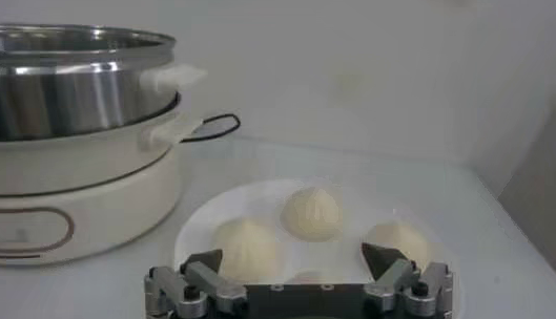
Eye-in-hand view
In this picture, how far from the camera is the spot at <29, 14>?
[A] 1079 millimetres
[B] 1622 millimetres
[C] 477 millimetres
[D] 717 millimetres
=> D
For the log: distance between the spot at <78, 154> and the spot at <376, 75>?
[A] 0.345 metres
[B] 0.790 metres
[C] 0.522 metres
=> C
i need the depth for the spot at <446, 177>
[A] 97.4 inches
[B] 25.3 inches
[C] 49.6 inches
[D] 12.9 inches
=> B
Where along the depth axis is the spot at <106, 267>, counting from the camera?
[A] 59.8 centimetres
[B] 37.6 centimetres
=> B
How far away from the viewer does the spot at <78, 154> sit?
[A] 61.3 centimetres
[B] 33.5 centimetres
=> B
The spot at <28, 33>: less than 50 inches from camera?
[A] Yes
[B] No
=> A
